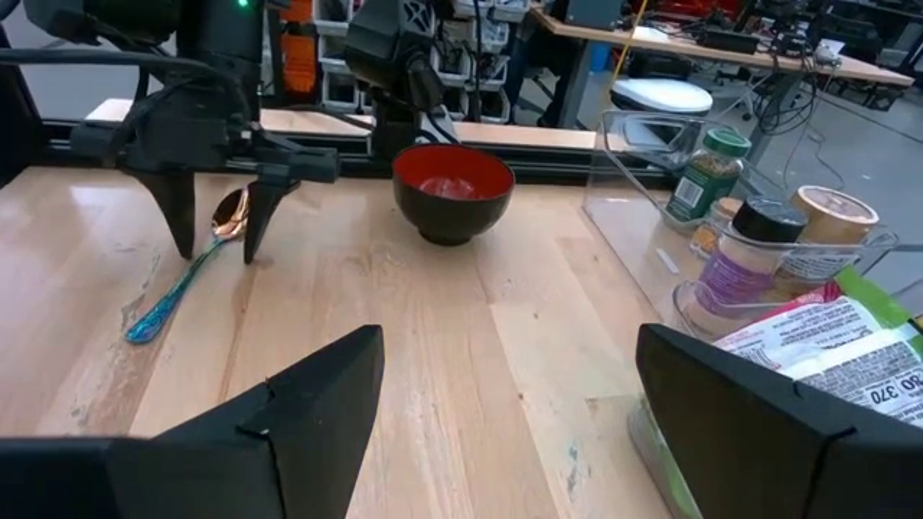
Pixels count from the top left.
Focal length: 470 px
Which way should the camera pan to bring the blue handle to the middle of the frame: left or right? left
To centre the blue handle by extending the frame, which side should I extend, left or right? left
